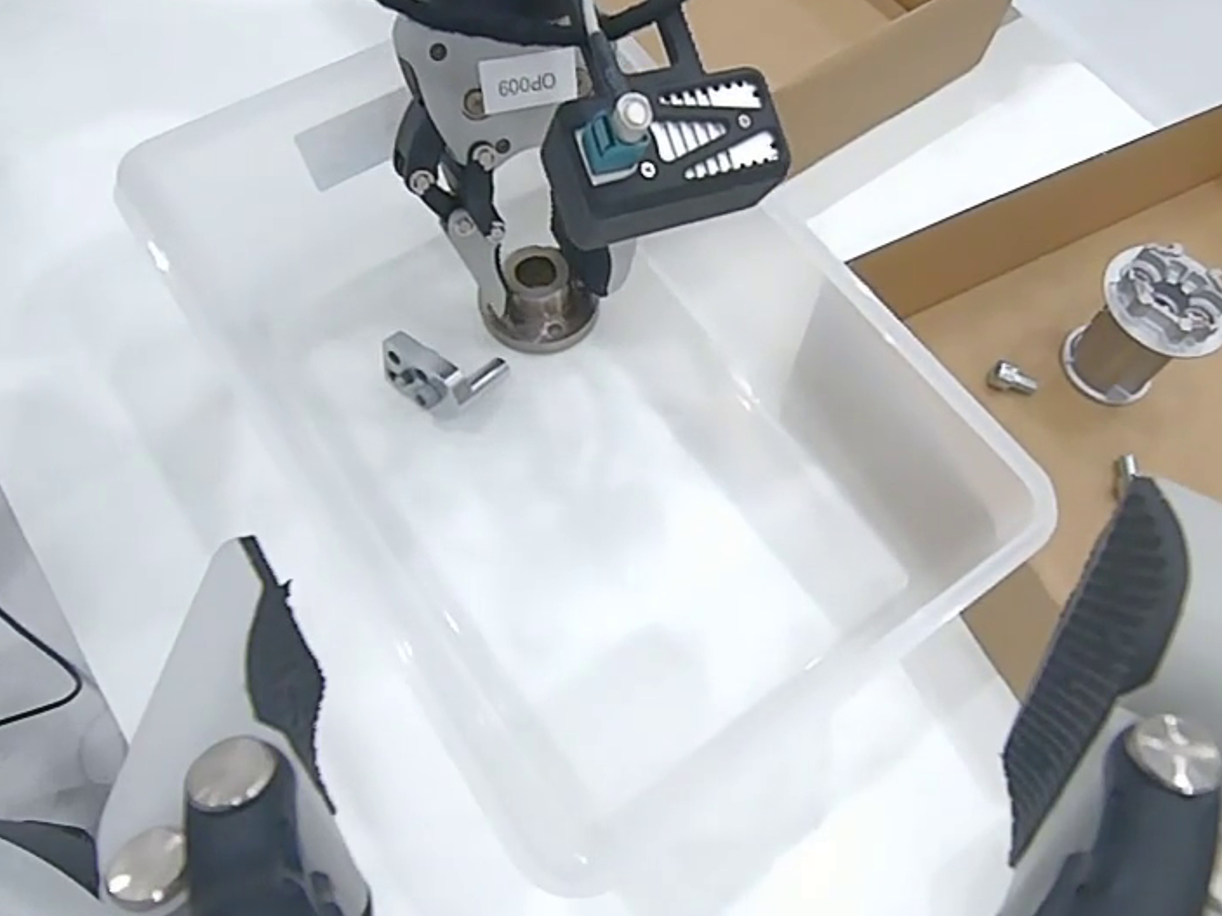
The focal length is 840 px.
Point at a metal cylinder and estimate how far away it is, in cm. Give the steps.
Position in the image: (1167, 303)
Opposite edges: (1064, 368), (1218, 270)
Size in the image = sqrt((1218 - 1064)**2 + (368 - 270)**2) = 183 px
Actual size ~ 7.8 cm
Distance = focal length * actual size / size in the image = 840 * 7.8 / 183 = 35.8 cm
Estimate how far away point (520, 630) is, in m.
0.330
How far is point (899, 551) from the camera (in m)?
0.354
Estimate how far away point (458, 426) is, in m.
0.361
